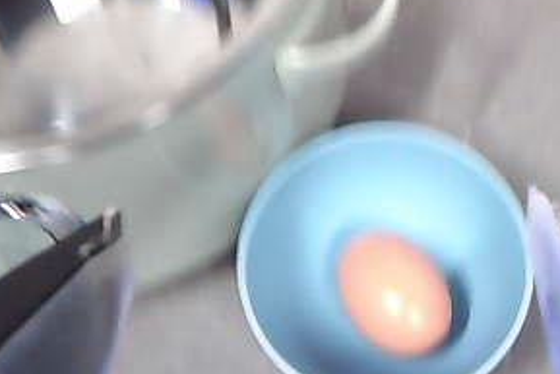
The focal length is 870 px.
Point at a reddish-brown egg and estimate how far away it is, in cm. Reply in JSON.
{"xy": [396, 293], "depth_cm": 36.3}
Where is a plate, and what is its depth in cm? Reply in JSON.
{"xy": [283, 272], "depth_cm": 37.9}
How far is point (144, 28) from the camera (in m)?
0.473
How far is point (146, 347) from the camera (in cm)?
39.1
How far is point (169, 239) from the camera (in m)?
0.356
